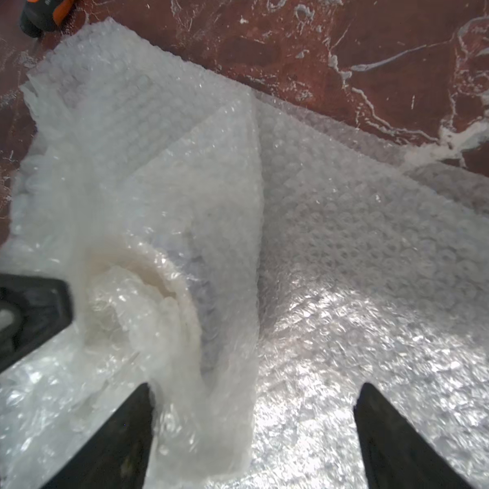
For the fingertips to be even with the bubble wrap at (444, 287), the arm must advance 7.4 cm.
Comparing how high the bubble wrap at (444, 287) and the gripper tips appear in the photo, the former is higher.
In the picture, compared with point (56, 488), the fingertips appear higher.
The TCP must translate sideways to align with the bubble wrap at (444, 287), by 11.3 cm right.
